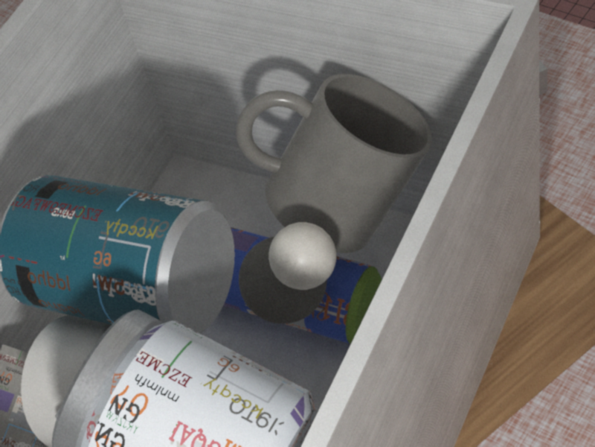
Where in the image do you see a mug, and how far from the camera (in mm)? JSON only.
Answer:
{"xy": [337, 161], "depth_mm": 721}

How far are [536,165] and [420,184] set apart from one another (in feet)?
0.303

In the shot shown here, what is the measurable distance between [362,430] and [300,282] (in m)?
0.154

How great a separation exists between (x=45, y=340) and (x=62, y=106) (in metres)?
0.192

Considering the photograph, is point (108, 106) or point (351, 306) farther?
point (108, 106)

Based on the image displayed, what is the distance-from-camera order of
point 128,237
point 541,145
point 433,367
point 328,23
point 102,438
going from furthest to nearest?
1. point 541,145
2. point 328,23
3. point 433,367
4. point 128,237
5. point 102,438

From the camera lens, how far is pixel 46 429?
656 mm

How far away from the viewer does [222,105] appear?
866mm

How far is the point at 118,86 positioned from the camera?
2.780 ft

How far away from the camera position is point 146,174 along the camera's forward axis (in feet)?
2.996

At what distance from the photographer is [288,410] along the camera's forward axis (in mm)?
533

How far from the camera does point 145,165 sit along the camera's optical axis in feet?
2.979

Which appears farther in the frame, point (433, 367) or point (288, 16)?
point (288, 16)

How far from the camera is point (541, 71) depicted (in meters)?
0.909

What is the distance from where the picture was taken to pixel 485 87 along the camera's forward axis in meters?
0.638

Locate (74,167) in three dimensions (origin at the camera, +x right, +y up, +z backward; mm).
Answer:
(-151, 38, -822)

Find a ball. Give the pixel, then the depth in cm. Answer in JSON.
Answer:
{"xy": [302, 255], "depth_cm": 69.8}

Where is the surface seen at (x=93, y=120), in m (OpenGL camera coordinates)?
(-0.139, 0.070, -0.829)

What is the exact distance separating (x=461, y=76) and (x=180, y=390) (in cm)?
30.2
